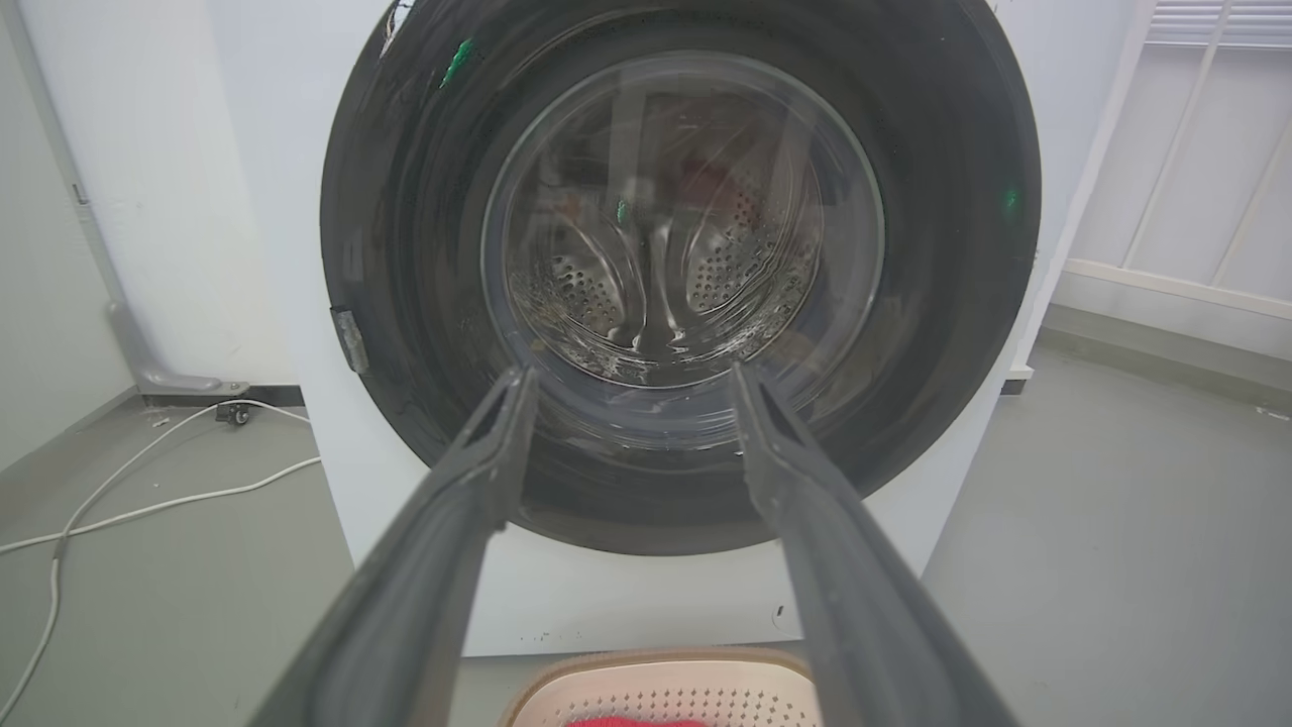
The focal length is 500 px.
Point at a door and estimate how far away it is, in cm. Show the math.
Pixel: (405, 251)
Opposite edges: (326, 278), (1027, 278)
Apparent size = 1027 - 326 = 701 px
Physical size: about 48.7 cm
Distance = focal length * physical size / apparent size = 500 * 48.7 / 701 = 34.7 cm
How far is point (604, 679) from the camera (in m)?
0.45
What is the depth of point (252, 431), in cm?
98.5
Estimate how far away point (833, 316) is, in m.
0.43
